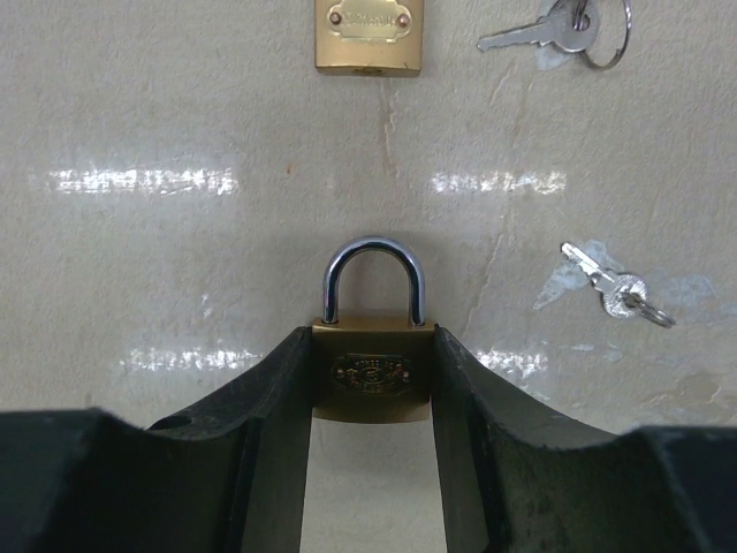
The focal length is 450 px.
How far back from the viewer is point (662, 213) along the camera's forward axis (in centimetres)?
14.4

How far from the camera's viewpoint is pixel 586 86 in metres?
0.14

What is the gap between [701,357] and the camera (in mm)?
155

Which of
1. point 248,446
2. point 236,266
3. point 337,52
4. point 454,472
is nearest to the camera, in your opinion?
point 248,446

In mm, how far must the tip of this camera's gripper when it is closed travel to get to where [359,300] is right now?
13

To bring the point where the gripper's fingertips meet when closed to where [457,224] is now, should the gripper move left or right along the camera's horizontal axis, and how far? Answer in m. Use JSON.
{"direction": "right", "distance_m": 0.027}

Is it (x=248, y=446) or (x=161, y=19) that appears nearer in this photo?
(x=248, y=446)

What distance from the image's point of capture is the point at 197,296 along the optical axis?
0.492 feet

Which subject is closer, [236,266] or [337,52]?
[337,52]

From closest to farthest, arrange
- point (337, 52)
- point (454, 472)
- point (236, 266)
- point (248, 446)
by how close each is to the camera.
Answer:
point (248, 446)
point (454, 472)
point (337, 52)
point (236, 266)

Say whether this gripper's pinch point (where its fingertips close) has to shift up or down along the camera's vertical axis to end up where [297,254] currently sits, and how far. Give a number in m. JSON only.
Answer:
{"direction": "up", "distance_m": 0.027}

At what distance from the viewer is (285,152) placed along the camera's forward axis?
14.0 centimetres

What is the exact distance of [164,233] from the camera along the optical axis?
14.5 cm

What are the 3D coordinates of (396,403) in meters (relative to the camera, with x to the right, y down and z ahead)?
(0.006, 0.037, 0.139)

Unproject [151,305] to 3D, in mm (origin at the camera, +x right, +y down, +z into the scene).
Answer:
(-76, 7, 151)

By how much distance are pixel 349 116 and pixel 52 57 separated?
90 mm

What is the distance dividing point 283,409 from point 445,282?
7.6 centimetres

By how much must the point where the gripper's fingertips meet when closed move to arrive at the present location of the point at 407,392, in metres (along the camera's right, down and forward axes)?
(0.010, 0.015, -0.012)

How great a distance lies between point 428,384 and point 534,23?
0.364 feet

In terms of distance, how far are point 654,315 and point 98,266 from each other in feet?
0.61

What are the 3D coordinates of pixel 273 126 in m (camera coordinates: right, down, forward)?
(-0.032, -0.048, 0.138)

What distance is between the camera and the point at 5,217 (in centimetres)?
14.4

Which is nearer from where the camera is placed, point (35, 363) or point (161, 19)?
point (161, 19)

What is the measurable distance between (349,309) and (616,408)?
0.10 metres

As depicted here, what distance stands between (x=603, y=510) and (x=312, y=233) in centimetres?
11.9

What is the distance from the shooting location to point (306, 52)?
13.3 centimetres

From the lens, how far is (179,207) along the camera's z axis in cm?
14.4
